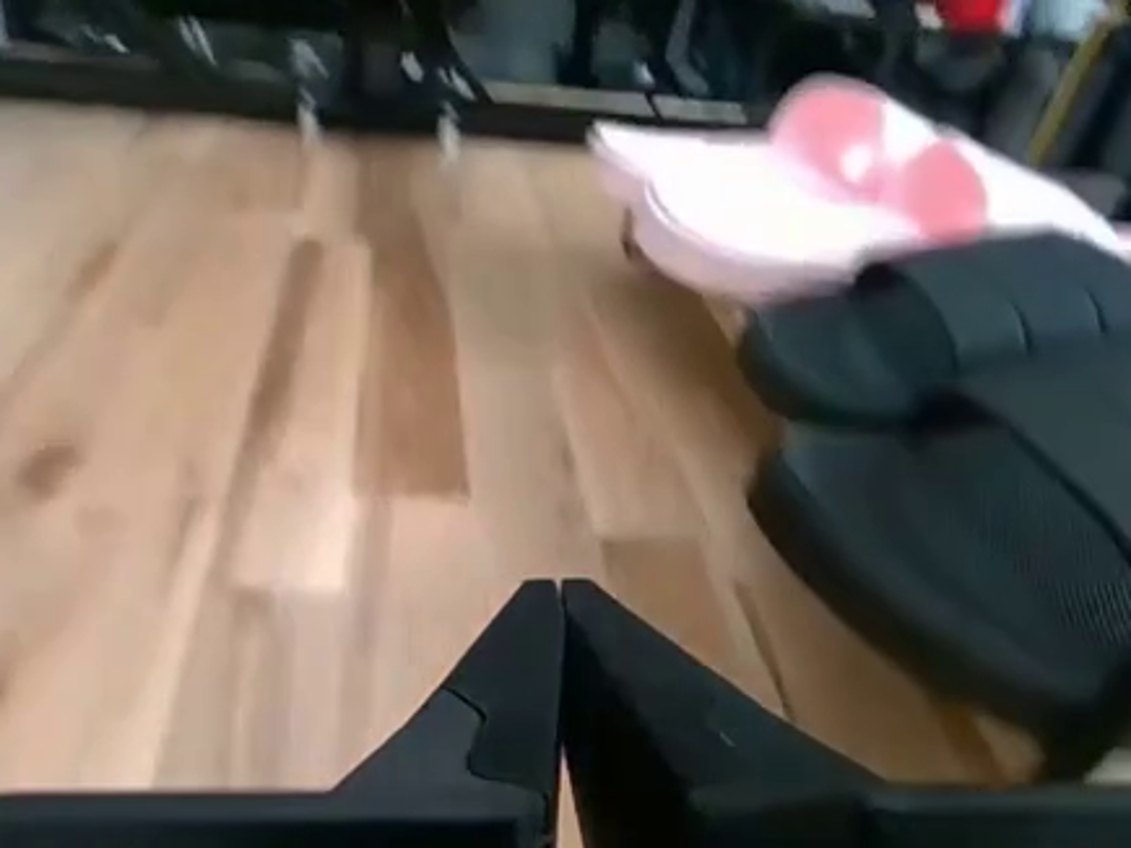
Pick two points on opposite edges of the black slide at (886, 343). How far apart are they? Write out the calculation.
Physical span ≈ 12.7 cm
Edges: (756, 390), (1121, 260)
Span in pixels = sqrt((1121 - 756)^2 + (390 - 260)^2) = 387 px
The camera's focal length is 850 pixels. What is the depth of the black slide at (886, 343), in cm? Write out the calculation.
Depth = focal length * physical span / span in pixels = 850 * 12.7 / 387 = 27.9 cm
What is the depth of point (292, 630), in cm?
25.6
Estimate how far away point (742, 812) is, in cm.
5.2
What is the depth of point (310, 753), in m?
0.23
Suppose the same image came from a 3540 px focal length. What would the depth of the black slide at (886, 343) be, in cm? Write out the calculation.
Depth = focal length * physical span / span in pixels = 3540 * 12.7 / 387 = 116.2 cm
